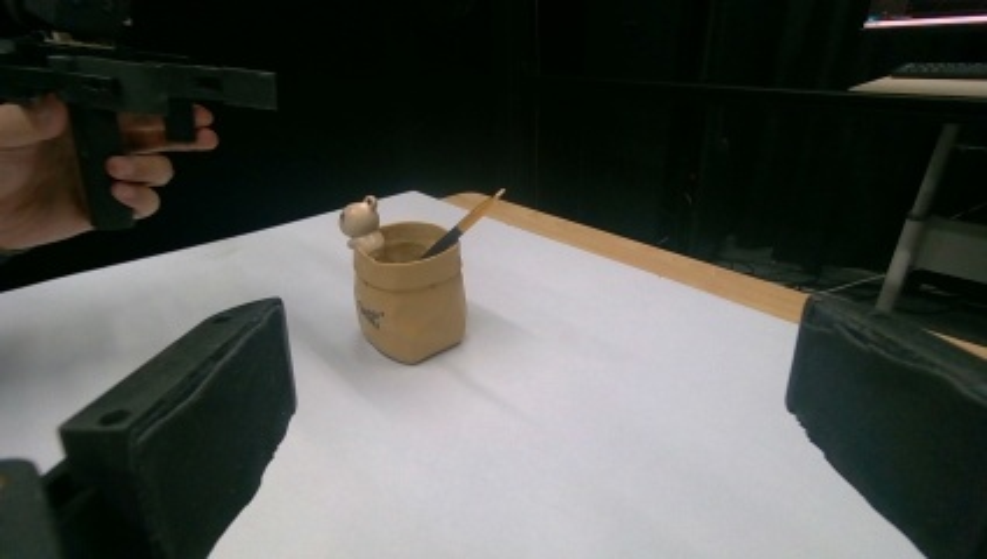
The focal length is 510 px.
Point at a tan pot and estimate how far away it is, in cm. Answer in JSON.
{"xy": [408, 292], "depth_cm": 32.3}
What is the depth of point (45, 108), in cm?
27.1
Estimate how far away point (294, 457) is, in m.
0.273
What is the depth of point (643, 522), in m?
0.232
